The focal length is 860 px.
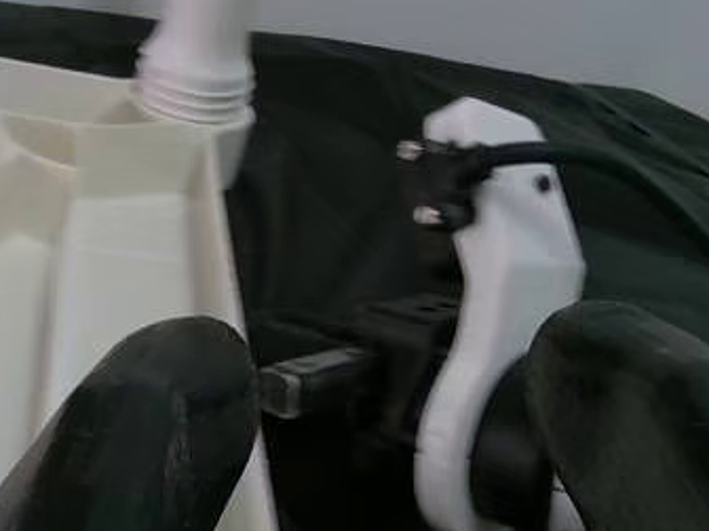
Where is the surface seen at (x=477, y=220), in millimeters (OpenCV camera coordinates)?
(31, -11, 217)

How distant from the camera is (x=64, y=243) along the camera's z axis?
0.292 metres

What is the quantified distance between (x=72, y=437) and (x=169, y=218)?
0.857ft

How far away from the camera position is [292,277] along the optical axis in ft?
1.094

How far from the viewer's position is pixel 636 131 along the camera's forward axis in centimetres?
66.6

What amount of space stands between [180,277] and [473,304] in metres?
0.114

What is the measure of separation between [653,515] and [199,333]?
49 millimetres

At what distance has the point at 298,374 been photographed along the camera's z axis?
0.220 meters

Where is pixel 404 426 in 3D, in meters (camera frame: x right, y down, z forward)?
(0.013, 0.043, 0.227)

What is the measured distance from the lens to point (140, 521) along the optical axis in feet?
0.204

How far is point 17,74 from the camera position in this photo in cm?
31.2

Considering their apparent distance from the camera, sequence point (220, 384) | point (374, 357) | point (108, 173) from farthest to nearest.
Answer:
point (108, 173), point (374, 357), point (220, 384)

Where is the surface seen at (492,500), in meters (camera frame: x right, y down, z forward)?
(0.033, 0.057, 0.207)

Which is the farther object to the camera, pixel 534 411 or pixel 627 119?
pixel 627 119

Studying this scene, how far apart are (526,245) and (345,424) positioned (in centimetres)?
7.6

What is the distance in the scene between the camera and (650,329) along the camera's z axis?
88mm

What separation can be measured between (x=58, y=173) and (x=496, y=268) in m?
0.180

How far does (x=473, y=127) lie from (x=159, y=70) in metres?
0.184

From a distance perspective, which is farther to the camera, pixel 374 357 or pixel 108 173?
pixel 108 173

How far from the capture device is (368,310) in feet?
0.801

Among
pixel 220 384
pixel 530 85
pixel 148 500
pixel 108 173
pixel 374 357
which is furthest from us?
pixel 530 85

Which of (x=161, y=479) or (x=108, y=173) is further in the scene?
(x=108, y=173)

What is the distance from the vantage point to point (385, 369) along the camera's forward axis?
0.763 feet
